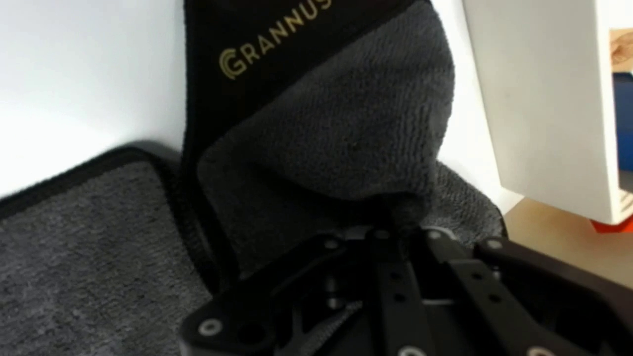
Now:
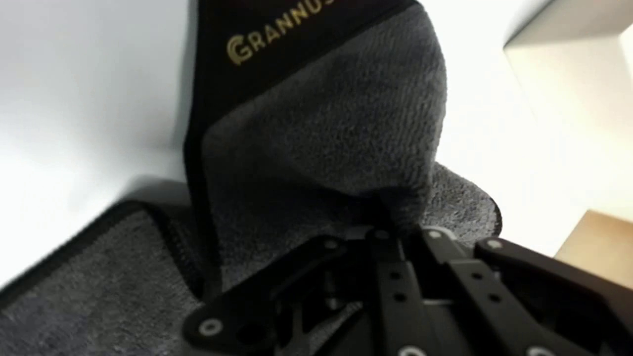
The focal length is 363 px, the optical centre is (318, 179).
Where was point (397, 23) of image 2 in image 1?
moved
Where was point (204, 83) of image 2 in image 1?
moved
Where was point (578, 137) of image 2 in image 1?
[522, 75]
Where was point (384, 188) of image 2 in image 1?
moved
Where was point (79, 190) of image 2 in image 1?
out of view
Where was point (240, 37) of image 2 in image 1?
moved
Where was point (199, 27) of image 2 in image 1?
moved
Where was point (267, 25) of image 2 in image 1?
moved
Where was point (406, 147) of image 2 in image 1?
moved
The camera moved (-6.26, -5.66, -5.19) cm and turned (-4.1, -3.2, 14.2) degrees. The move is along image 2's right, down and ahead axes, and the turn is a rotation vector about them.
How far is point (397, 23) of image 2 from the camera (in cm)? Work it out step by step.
In image 1: it moved, so can't triangulate
Depth by eye ≈ 14.2 cm
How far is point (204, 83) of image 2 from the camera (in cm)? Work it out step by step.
In image 1: it moved, so can't triangulate
Depth by eye ≈ 15.2 cm
